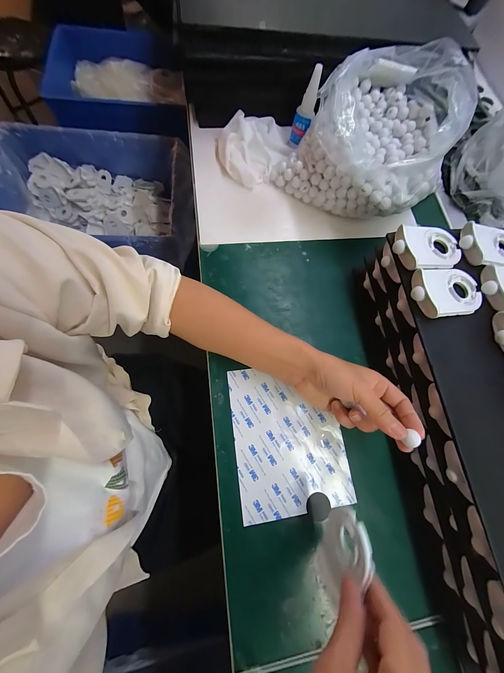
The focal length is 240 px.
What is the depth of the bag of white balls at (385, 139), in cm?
37.6
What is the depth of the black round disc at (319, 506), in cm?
28.0
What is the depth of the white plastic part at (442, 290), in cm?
27.8
